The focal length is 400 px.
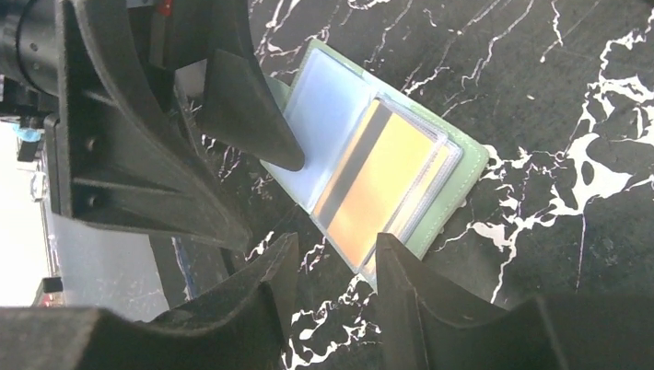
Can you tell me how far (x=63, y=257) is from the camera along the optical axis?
2.485ft

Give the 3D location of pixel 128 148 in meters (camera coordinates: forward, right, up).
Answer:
(0.176, -0.086, 0.016)

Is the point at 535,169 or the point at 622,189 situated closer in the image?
the point at 622,189

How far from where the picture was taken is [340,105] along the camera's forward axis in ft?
0.851

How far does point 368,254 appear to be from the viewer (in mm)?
228

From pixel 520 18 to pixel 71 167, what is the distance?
8.36 inches

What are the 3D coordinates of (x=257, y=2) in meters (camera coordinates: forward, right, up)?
(0.344, -0.059, 0.156)

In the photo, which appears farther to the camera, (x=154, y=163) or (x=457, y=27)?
(x=457, y=27)

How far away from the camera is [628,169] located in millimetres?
155

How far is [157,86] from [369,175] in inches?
5.19

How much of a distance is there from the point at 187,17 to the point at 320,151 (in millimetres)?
111

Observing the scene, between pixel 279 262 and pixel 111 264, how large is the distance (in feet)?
1.809

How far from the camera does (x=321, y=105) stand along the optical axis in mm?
271

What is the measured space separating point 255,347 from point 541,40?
18.2 cm

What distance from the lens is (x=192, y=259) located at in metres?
0.407

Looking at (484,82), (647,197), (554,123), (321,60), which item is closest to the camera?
(647,197)

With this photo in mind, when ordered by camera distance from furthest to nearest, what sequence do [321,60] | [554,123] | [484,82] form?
[321,60]
[484,82]
[554,123]

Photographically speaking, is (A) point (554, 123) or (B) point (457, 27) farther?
(B) point (457, 27)

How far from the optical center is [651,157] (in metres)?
0.150

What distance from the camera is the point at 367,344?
0.245 metres

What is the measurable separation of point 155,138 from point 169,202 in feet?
0.111

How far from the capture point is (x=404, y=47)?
235 mm

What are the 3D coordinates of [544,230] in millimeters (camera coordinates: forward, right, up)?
(177, 99, -21)
